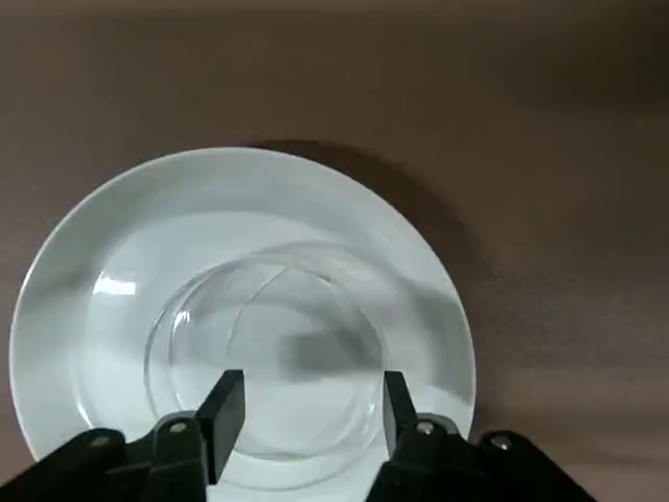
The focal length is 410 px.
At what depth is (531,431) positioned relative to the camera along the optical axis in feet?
0.583

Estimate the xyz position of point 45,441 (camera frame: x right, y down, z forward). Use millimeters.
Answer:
(-123, 78, 169)

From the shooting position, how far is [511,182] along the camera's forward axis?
0.162 meters

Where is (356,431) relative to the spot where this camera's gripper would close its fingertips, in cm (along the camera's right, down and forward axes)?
(1.7, 2.6, 2.2)

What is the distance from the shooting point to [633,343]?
0.169 meters

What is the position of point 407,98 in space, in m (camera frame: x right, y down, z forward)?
(0.028, -0.062, 0.159)

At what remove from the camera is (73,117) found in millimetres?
166

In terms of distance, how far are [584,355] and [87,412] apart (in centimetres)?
21.7

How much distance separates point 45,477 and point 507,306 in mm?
160

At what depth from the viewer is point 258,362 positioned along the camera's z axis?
176 mm

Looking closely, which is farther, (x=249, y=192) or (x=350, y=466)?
(x=350, y=466)

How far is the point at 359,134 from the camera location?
162 mm

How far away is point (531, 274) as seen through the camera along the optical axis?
0.167 m

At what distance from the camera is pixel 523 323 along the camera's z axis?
170mm

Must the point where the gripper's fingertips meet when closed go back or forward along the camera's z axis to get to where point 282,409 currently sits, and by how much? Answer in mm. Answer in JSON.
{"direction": "forward", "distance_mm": 22}

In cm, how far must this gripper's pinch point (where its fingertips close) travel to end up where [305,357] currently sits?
2.0

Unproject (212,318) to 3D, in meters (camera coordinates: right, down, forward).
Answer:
(-0.053, 0.026, 0.174)

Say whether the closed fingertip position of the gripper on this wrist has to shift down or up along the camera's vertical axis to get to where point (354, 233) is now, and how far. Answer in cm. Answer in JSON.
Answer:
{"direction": "up", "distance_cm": 6.0}

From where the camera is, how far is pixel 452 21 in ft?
0.505

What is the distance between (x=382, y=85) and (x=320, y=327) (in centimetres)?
10.1

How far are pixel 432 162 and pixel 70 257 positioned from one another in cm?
15.0

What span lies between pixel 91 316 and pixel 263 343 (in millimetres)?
75

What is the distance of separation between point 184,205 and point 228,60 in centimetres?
6.0
